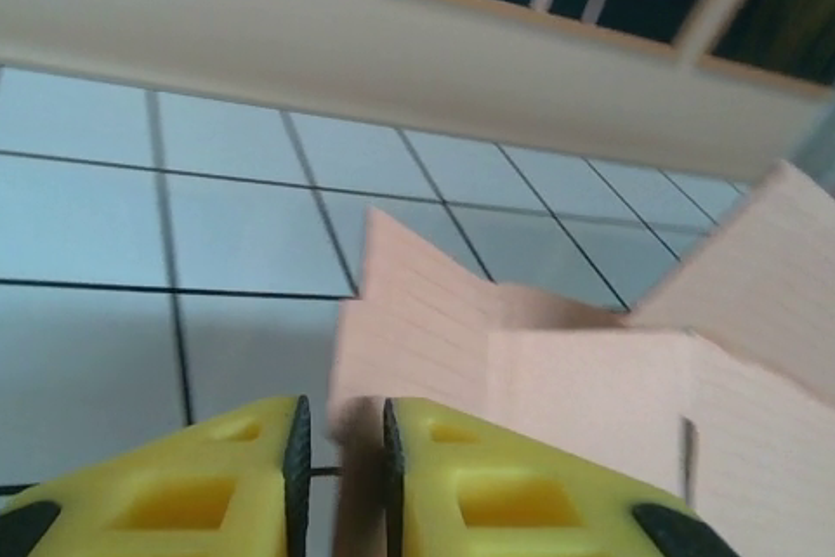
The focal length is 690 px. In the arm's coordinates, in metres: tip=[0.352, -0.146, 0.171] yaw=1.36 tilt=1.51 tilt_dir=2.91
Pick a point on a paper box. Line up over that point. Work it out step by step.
Paper box: at (738, 393)
Where the gripper would land: (345, 429)
Gap right in the picture ≈ 0.093 m
Gap up in the picture ≈ 0.040 m
Picture right, in the arm's axes = (cos(yaw), sin(yaw)) = (cos(1.36), sin(1.36)) = (0.209, 0.978)
Picture up, in the arm's axes = (-sin(yaw), cos(yaw)) = (-0.978, 0.209)
Move = gap right * picture right + gap up * picture up = 0.093 * (0.209, 0.978) + 0.040 * (-0.978, 0.209) = (-0.020, 0.099) m
Goal = tip + move = (0.352, -0.146) + (-0.020, 0.099) = (0.332, -0.047) m
Length of the move = sqrt((-0.020)^2 + 0.099^2) = 0.101 m
Lined up to begin with (within 0.02 m)? 0.101 >= 0.02, so no
